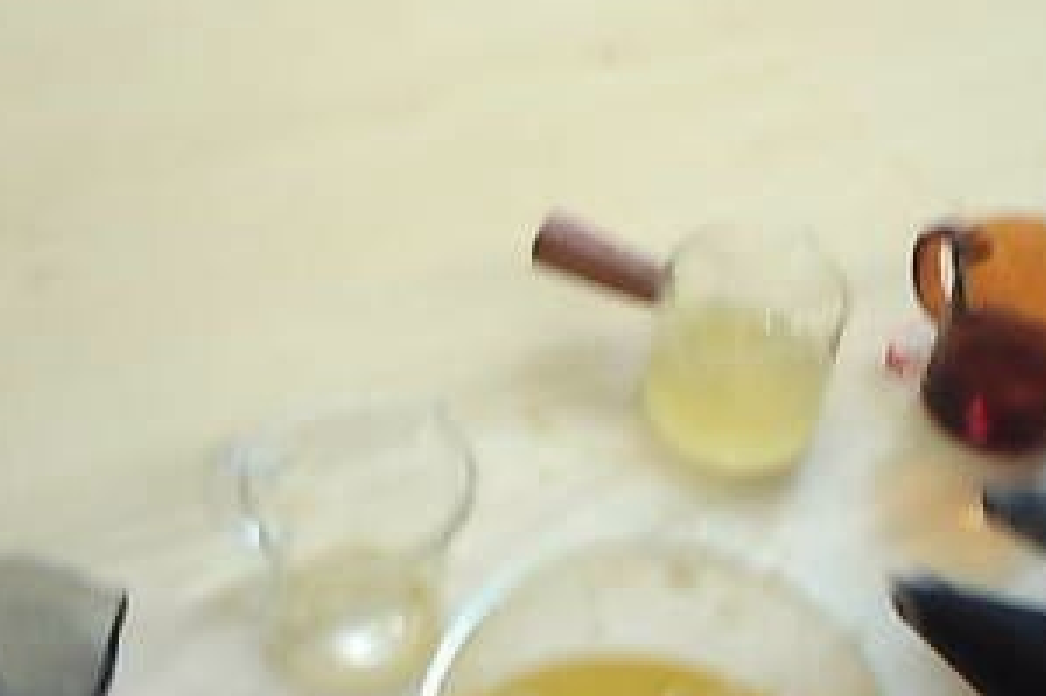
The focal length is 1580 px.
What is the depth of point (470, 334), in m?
0.548
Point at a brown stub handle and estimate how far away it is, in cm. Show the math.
Pixel: (568, 246)
Edges: (540, 234), (664, 284)
Span in the image = √((664 − 540)² + (284 − 234)²) = 134 px
Real span ≈ 4.4 cm
Distance from the camera = focal length × real span ÷ span in the image = 1580 × 4.4 ÷ 134 = 51.9 cm
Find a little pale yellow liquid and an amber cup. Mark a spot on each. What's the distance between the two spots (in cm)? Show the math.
Little pale yellow liquid: pixel (729, 389), depth ≈ 50.1 cm
Amber cup: pixel (1019, 292), depth ≈ 51.5 cm
Difference in the image plane ≈ 10.0 cm
Depth difference = 51.5 − 50.1 = 1.4 cm
Distance = √(difference in the image plane² + depth difference²) = √(10.0² + 1.4²) = 10.1 cm
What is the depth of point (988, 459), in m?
0.529
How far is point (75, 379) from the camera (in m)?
0.509
